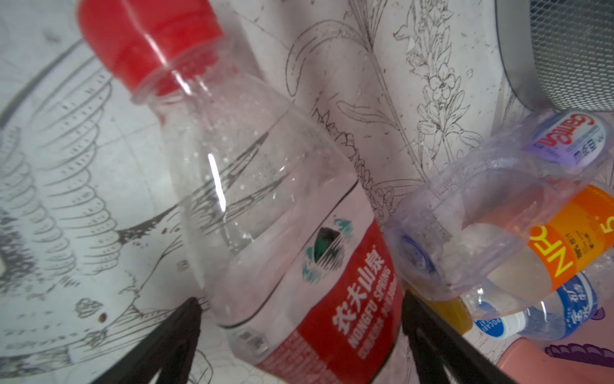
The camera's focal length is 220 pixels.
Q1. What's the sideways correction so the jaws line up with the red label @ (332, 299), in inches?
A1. right: 0.4

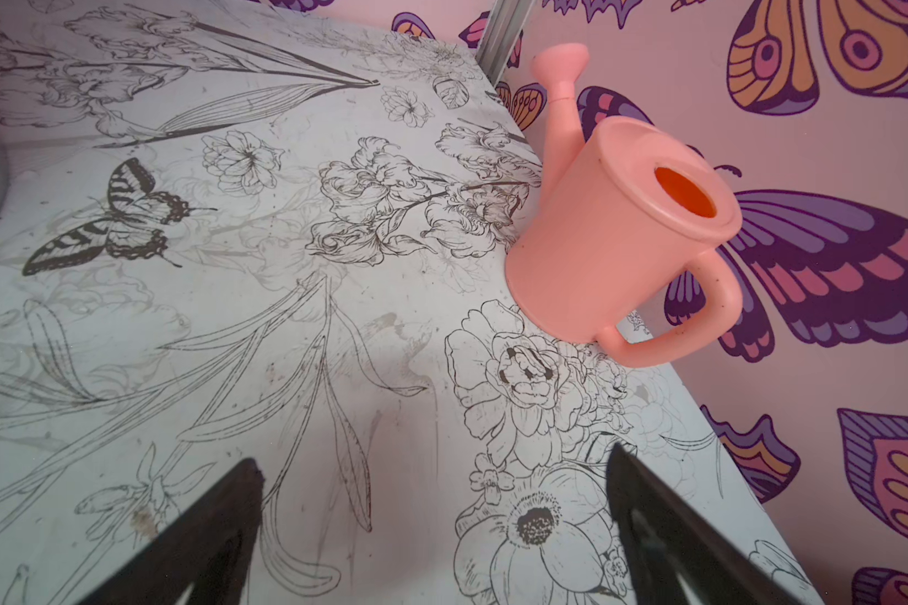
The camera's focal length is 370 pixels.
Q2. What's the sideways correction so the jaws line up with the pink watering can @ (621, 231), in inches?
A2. right: 3.9

